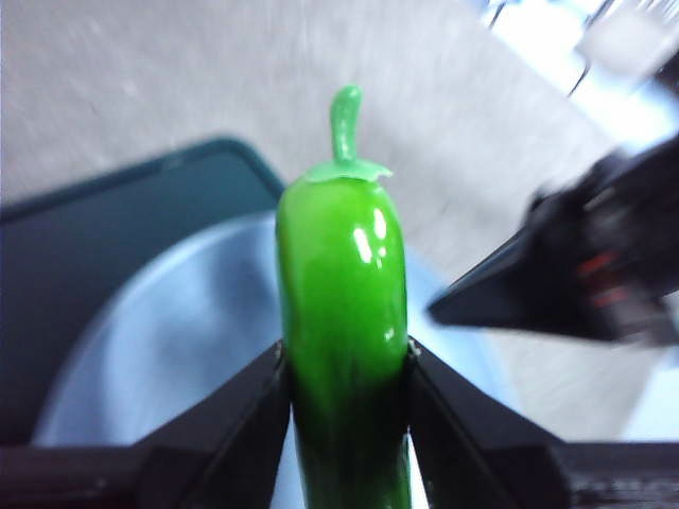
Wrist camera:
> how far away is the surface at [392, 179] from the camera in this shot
47.4 centimeters.
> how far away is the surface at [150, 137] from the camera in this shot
39.8 centimeters.
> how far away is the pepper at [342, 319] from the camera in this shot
10.5 centimeters.
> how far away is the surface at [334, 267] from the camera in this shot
10.4 centimeters.
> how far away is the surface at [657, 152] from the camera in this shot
17.9 centimeters.
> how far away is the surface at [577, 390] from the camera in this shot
41.5 centimeters.
